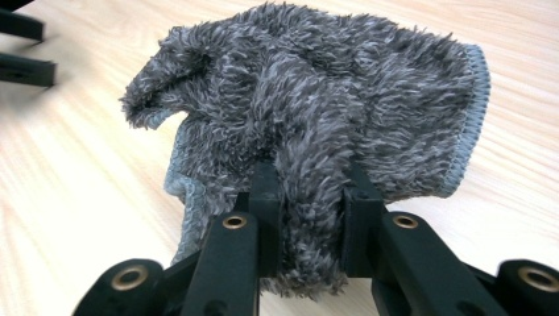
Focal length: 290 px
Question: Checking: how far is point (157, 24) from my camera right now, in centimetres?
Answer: 30.8 centimetres

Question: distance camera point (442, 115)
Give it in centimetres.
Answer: 9.2 centimetres

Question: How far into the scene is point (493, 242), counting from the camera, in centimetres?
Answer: 14.5 centimetres

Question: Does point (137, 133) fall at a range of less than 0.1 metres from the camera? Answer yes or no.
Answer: no

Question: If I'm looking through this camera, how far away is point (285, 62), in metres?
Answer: 0.093 metres

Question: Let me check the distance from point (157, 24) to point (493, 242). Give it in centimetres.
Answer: 34.7 centimetres

